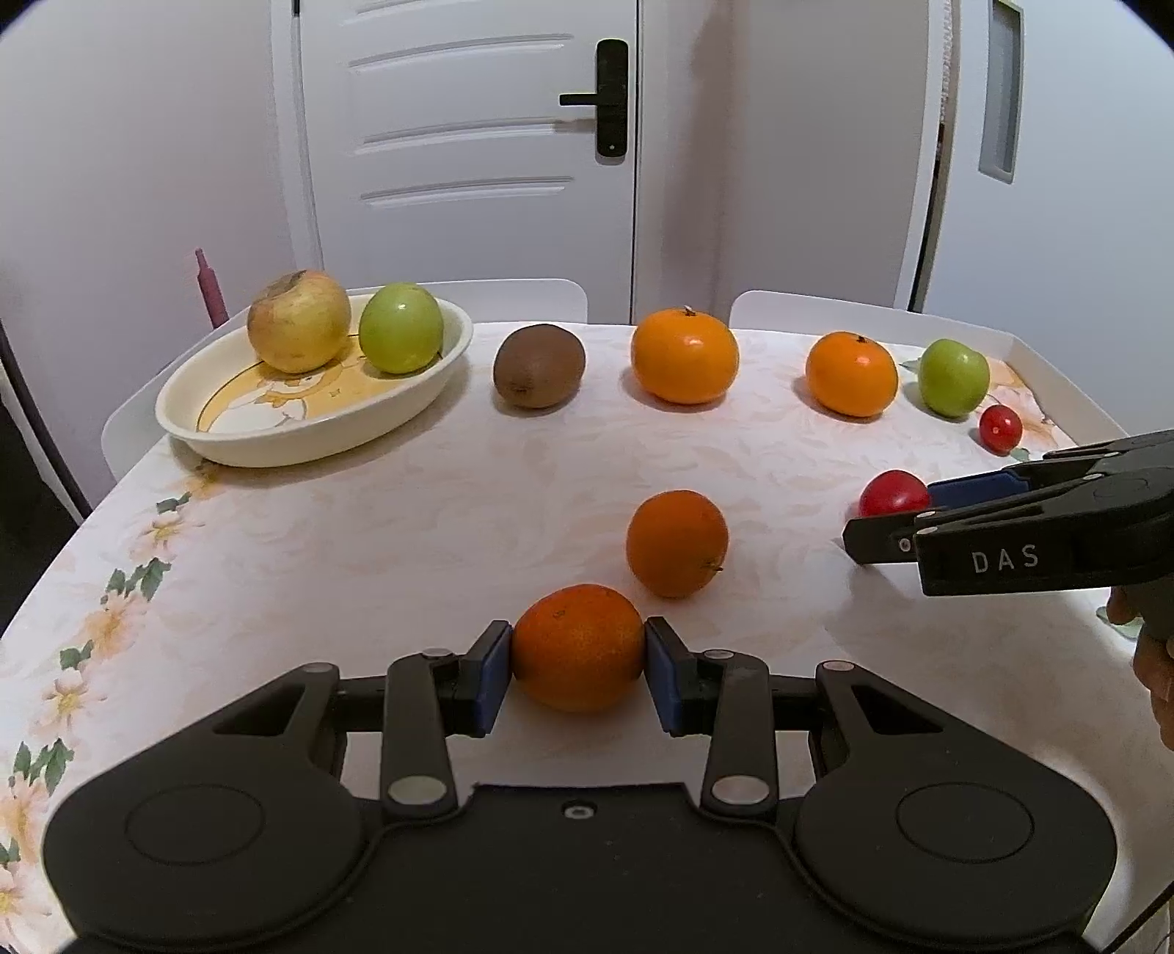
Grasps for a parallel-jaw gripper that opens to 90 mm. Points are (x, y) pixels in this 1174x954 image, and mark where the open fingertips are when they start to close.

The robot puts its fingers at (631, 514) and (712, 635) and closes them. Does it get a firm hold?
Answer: Yes

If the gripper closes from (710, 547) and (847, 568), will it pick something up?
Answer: No

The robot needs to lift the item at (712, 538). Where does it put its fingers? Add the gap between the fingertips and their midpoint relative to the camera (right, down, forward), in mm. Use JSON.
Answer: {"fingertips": [[597, 555], [748, 580]], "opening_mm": 56, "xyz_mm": [33, 21, 196]}

